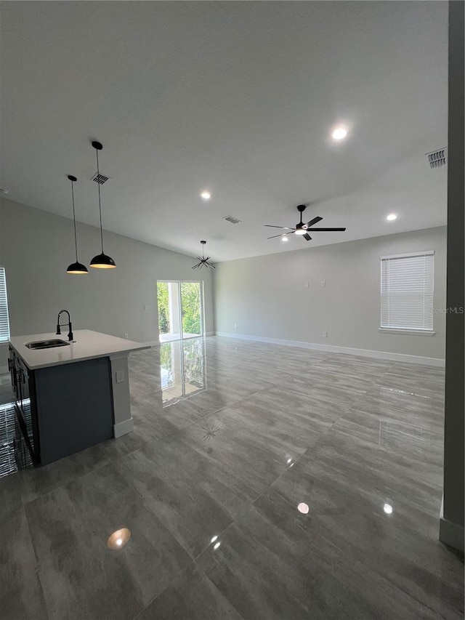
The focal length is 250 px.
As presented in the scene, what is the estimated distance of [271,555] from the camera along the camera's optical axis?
142cm

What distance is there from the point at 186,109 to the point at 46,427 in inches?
133

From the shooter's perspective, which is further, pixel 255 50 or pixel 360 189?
pixel 360 189

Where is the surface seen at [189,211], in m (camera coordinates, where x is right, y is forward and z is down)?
(-0.87, 5.07, -2.03)

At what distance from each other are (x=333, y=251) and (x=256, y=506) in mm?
5978

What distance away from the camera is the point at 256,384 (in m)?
4.24

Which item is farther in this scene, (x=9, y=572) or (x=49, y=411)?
(x=49, y=411)

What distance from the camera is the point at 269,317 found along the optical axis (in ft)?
25.9

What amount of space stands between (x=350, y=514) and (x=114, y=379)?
92.4 inches

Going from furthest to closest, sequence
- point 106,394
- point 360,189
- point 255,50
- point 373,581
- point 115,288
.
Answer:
point 115,288, point 360,189, point 106,394, point 255,50, point 373,581

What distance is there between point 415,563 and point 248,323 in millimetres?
7196

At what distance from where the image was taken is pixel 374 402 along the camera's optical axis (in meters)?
3.42

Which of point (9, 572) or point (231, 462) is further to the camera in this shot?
point (231, 462)

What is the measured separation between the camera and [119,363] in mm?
2629

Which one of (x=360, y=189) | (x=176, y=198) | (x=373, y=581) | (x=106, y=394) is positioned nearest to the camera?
(x=373, y=581)

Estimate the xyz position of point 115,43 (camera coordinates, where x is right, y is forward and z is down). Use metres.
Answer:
(-0.92, 1.95, -2.10)

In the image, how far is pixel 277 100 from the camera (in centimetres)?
237

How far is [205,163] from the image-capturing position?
135 inches

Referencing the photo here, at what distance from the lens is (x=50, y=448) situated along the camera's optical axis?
2.26 meters

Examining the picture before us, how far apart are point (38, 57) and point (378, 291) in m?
6.42

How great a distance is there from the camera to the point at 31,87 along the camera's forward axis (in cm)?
238

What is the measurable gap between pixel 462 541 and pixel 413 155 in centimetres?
361

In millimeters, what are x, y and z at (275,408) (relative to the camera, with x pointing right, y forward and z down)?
(574, 3273, 1312)
